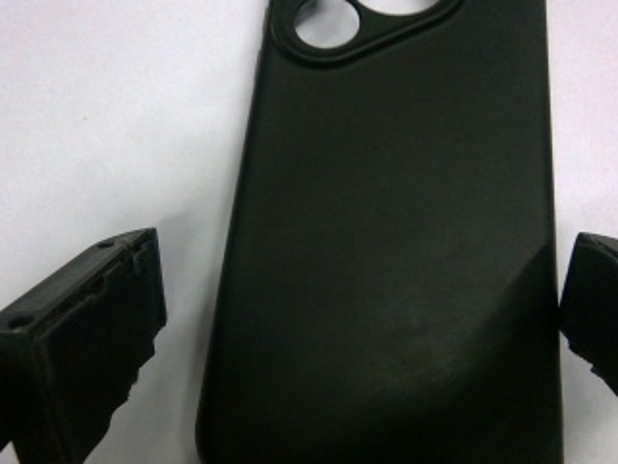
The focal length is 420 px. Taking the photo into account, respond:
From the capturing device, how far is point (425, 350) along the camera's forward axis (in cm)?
9.0

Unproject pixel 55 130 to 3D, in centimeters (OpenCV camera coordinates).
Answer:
(-7.3, -2.9, 12.2)

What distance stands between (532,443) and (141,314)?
8.3 centimetres

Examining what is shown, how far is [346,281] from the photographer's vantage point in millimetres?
95

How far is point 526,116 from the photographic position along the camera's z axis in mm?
103

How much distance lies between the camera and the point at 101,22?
0.13m

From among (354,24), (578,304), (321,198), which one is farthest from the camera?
(354,24)

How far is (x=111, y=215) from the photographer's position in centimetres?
11.4

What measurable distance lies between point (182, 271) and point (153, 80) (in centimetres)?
5.9

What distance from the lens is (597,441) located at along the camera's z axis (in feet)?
0.30

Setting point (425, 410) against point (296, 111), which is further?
point (296, 111)

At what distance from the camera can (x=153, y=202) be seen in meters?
0.11

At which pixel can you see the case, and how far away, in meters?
(396,240), 0.096 meters

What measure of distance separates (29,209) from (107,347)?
0.07 metres

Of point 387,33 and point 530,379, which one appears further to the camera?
point 387,33

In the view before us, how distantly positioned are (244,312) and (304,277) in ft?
0.05

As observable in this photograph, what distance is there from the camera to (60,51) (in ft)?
0.42

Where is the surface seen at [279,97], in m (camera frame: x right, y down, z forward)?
(-0.008, -0.035, 0.109)
